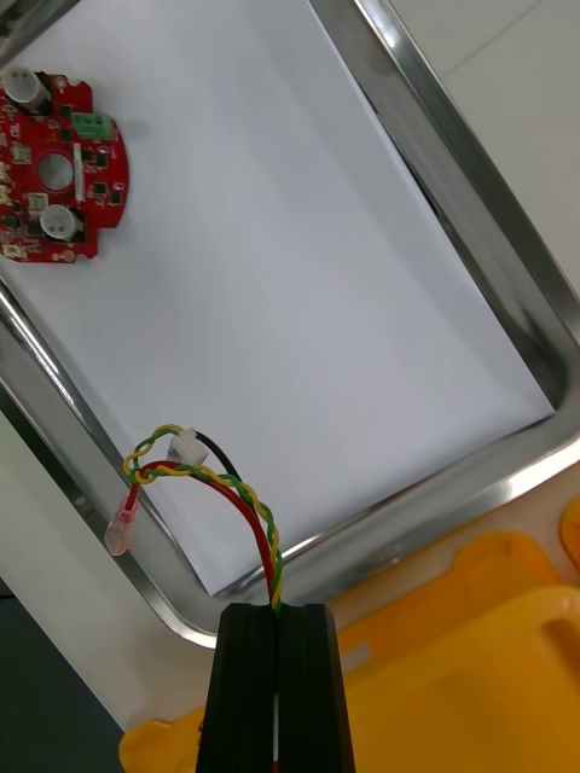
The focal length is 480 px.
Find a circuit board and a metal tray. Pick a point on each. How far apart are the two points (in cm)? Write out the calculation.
Circuit board: pixel (90, 178), depth ≈ 24.3 cm
Metal tray: pixel (482, 219), depth ≈ 20.9 cm
Difference across the image ≈ 19.0 cm
Depth difference = 24.3 - 20.9 = 3.4 cm
Total distance = sqrt(difference across the image^2 + depth difference^2) = sqrt(19.0^2 + 3.4^2) = 19.3 cm
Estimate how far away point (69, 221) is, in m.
0.230
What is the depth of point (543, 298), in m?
0.208
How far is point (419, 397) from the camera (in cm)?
24.7
